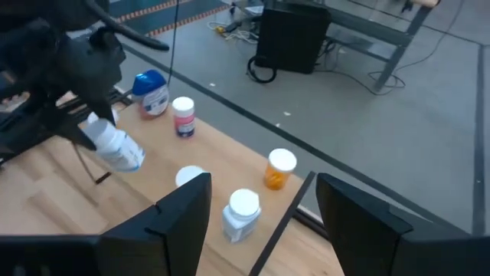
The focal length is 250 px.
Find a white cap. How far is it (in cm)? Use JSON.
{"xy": [283, 161], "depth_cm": 40.3}
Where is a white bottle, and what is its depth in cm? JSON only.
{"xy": [242, 210], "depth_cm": 32.0}
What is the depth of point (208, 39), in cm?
282.7
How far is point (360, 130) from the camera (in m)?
2.053
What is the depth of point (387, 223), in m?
0.064
